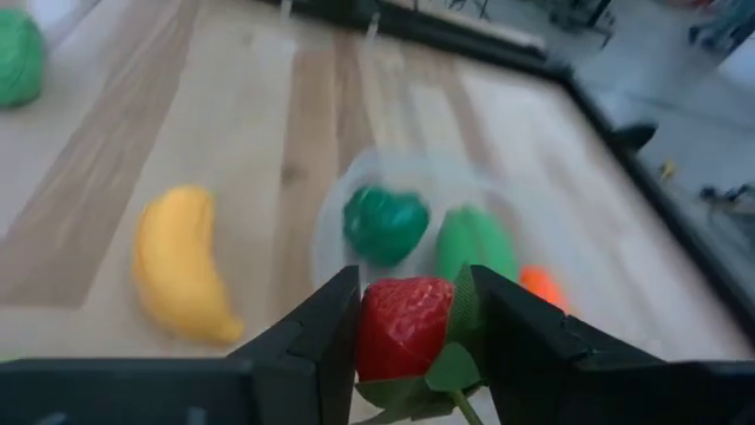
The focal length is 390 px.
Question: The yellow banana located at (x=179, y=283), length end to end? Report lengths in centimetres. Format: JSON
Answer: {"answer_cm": 7.9}

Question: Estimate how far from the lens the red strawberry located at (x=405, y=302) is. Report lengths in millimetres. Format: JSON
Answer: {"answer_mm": 91}

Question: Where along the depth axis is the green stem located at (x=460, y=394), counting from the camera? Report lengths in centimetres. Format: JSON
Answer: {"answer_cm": 8.5}

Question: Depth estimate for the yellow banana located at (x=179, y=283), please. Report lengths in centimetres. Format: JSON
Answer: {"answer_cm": 17.9}

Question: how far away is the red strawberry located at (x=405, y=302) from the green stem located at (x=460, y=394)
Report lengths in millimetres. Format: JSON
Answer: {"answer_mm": 23}

